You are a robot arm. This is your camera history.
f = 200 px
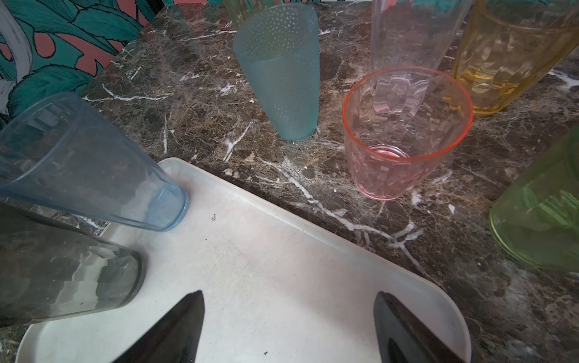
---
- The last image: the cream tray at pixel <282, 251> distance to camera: 21.2 centimetres.
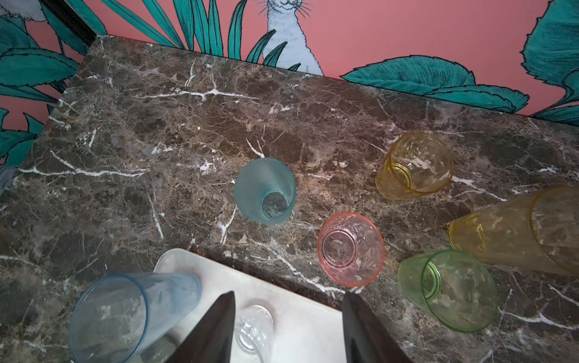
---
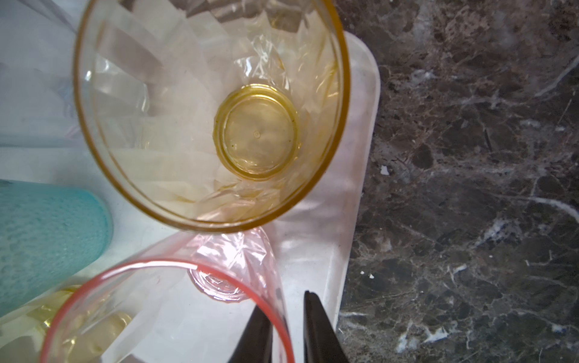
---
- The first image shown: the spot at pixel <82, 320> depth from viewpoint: 23.4 centimetres.
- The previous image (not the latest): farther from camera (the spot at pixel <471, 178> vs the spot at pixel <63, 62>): The spot at pixel <63, 62>.
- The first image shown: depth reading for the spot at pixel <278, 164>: 26.3 centimetres.
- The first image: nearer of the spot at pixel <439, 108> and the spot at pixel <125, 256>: The spot at pixel <439, 108>.
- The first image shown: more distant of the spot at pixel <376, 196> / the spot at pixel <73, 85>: The spot at pixel <73, 85>.
